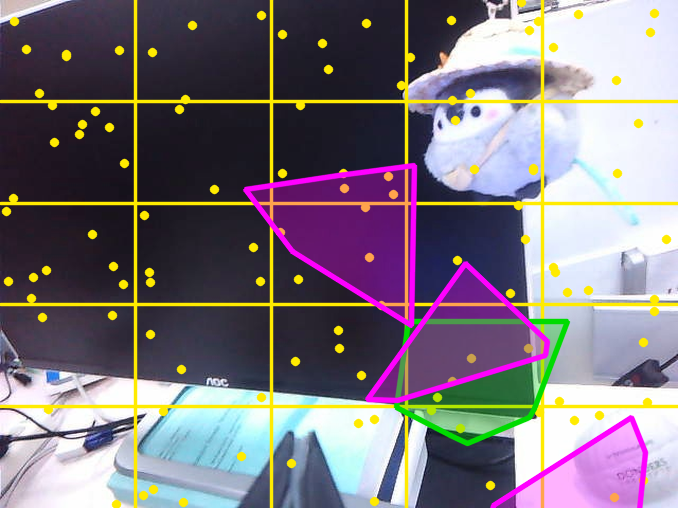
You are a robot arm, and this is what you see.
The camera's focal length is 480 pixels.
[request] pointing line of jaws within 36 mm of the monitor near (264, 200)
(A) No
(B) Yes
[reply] (A) No
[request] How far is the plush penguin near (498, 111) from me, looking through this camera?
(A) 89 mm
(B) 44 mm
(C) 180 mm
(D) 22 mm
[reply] (C) 180 mm
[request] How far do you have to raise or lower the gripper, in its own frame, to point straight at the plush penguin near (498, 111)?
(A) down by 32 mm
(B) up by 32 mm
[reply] (B) up by 32 mm
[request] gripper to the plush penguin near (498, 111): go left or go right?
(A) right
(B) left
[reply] (A) right
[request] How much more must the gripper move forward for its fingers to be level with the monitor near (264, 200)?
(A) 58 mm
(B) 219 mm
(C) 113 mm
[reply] (B) 219 mm
